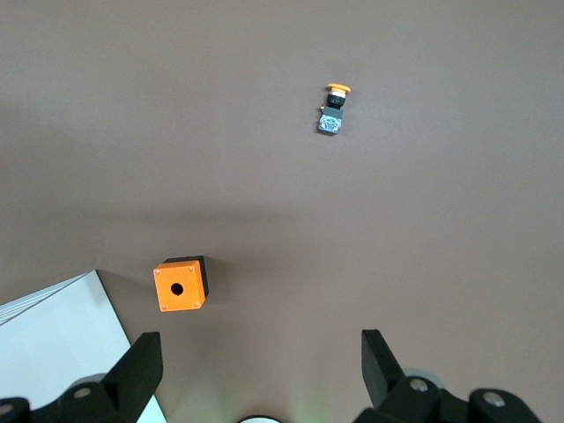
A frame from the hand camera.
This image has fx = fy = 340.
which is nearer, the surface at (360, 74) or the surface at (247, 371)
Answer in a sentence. Of the surface at (360, 74) and the surface at (247, 371), the shallower in depth is the surface at (360, 74).
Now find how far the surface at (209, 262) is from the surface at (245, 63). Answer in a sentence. The straight-line distance between the surface at (245, 63) and the surface at (209, 262) is 359 millimetres.
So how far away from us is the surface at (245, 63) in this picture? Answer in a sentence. Looking through the camera, the surface at (245, 63) is about 576 millimetres away.
